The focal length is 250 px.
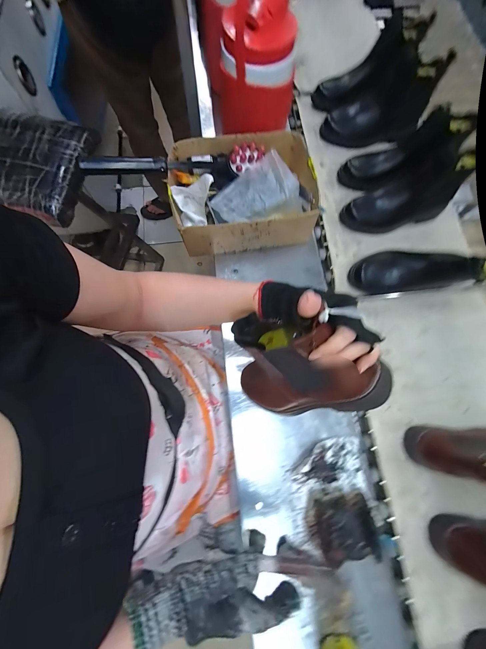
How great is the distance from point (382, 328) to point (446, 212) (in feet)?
1.140

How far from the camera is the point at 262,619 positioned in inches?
11.04

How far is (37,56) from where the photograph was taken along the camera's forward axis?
3.021ft

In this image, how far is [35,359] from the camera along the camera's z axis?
6.39 inches

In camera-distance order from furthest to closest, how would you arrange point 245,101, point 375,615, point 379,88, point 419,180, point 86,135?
point 86,135 > point 379,88 > point 419,180 > point 245,101 > point 375,615

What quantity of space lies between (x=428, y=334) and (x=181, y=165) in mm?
605

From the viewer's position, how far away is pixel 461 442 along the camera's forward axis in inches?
16.34

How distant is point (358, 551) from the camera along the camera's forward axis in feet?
1.177

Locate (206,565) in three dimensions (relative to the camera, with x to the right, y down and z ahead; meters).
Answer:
(-0.042, 0.276, 0.292)

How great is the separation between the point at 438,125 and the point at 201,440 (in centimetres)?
76.7

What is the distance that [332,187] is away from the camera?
0.643 m

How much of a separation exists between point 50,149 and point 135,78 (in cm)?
42.0

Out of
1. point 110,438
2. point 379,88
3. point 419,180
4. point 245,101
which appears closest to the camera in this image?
point 110,438

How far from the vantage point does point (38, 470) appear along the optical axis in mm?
155

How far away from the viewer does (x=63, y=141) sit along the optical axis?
65.4 centimetres

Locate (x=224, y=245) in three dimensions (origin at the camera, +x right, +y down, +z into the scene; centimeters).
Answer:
(-3.8, -16.0, 51.9)

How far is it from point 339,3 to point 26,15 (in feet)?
3.250

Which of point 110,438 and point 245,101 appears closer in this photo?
point 110,438

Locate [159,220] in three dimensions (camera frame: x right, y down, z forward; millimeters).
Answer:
(-465, -576, 1410)

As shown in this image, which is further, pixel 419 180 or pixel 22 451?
pixel 419 180

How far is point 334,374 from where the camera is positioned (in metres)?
0.271

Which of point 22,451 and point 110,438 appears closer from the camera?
point 22,451

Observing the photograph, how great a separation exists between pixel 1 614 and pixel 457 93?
4.625 ft
